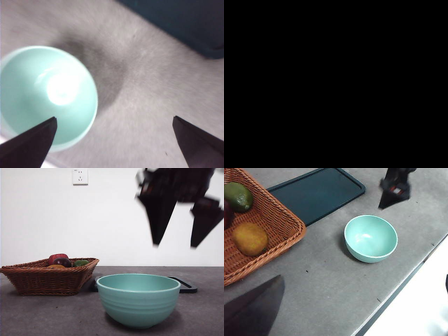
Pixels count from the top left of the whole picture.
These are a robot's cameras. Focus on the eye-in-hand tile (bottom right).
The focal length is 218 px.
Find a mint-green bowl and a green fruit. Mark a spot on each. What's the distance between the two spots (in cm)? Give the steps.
Mint-green bowl: pixel (370, 238), depth ≈ 53.5 cm
Green fruit: pixel (238, 196), depth ≈ 47.7 cm
Offset in the image plane ≈ 30.4 cm
Depth offset = 53.5 − 47.7 = 5.8 cm
Total distance = √(offset in the image plane² + depth offset²) = √(30.4² + 5.8²) = 30.9 cm
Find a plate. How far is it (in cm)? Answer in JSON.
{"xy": [319, 191], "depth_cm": 62.1}
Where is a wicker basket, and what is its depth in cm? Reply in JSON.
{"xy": [281, 215], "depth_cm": 47.3}
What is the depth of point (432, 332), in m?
0.41
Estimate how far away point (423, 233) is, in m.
0.59
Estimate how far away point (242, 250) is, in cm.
42.6
